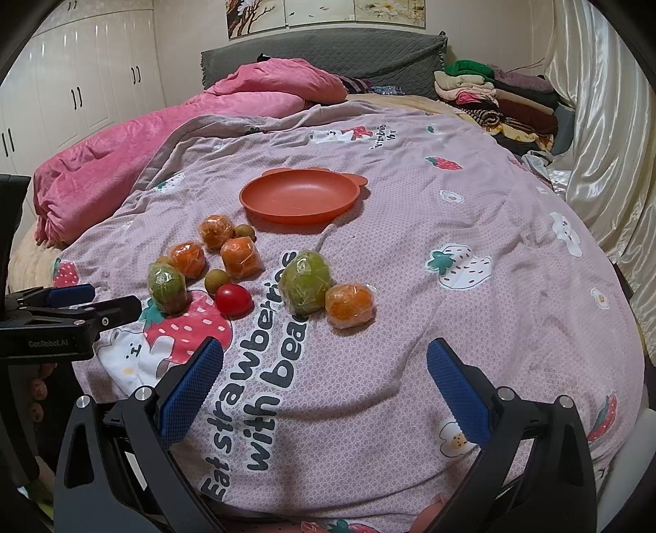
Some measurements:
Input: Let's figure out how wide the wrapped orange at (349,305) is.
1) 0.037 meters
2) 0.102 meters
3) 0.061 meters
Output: 1)
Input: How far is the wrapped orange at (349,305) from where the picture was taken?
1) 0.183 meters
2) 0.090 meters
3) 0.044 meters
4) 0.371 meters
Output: 1)
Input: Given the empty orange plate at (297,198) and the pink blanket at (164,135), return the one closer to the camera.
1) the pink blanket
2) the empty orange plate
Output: 2)
